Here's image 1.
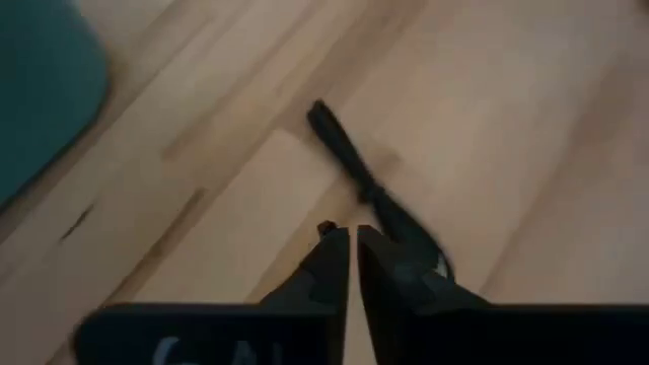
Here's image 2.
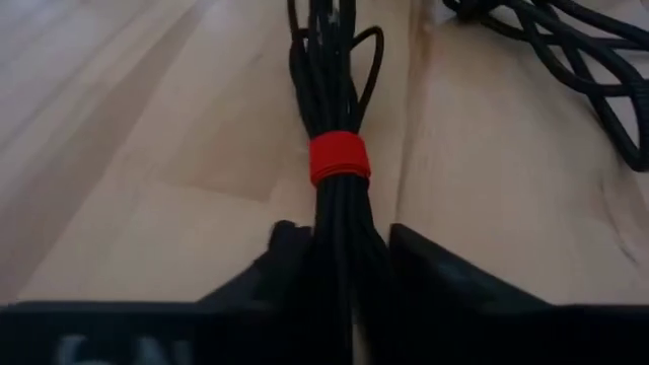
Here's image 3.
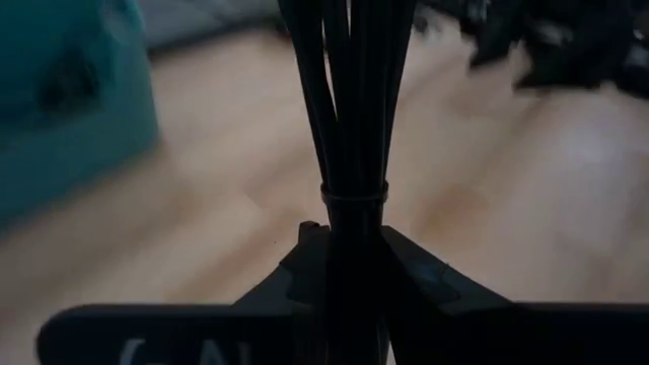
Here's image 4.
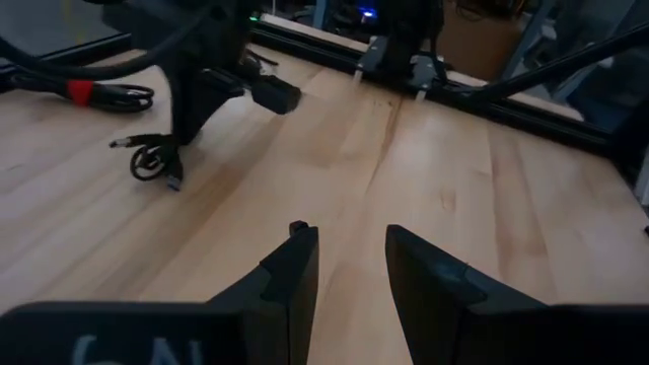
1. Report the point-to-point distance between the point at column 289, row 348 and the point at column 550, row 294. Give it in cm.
Roughly 30.7 centimeters
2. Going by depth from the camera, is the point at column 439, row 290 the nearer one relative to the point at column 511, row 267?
Yes
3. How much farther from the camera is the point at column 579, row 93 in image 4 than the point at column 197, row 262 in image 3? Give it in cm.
134.6 centimeters
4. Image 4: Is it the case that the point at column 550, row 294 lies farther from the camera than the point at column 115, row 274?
Yes
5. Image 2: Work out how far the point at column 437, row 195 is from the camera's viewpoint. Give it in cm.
Roughly 11.6 centimeters
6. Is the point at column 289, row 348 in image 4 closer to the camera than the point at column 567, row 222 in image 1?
Yes
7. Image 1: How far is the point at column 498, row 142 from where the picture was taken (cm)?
Roughly 18.5 centimeters
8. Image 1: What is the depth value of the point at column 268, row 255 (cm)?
Roughly 16.8 centimeters
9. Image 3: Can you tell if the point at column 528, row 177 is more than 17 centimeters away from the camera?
Yes
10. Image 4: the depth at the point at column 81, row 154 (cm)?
Roughly 29.9 centimeters
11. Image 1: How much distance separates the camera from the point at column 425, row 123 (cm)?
Roughly 18.4 centimeters
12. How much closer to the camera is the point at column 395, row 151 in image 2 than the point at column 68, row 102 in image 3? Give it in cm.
12.3 centimeters
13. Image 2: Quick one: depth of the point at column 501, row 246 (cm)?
Roughly 10.7 centimeters
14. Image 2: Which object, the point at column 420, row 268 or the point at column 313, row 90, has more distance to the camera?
The point at column 313, row 90
